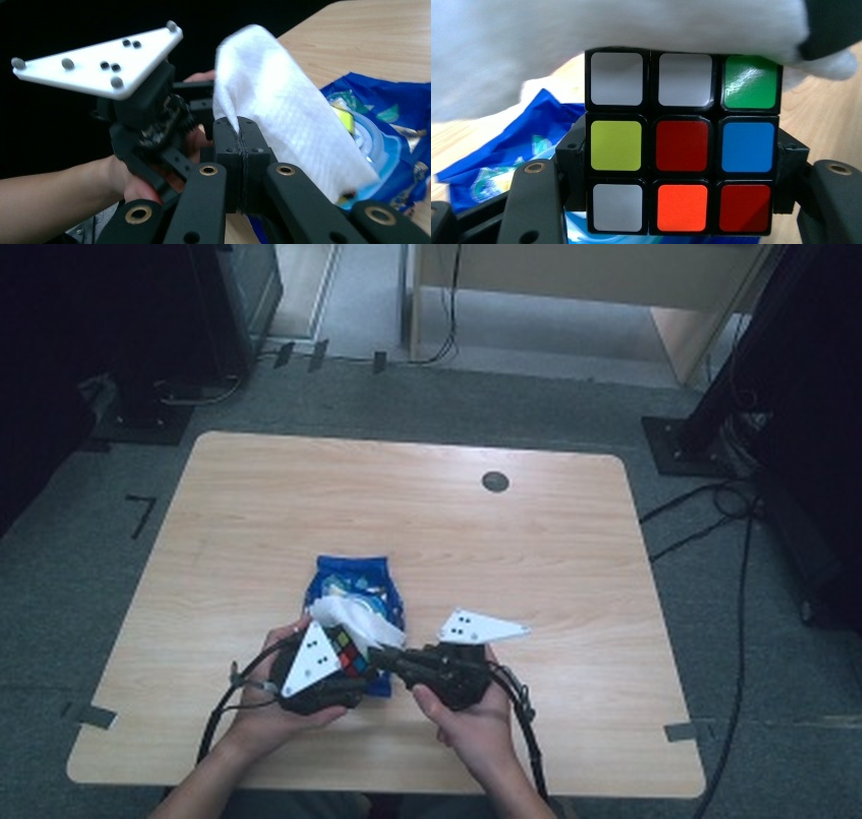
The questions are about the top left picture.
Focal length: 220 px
Depth reading at the white wipe at pixel (x=284, y=111)?
Answer: 13.8 centimeters.
Depth reading at point (x=239, y=180)?
Answer: 8.3 centimeters.
Depth reading at the blue packet at pixel (x=390, y=137)?
Answer: 19.1 centimeters.
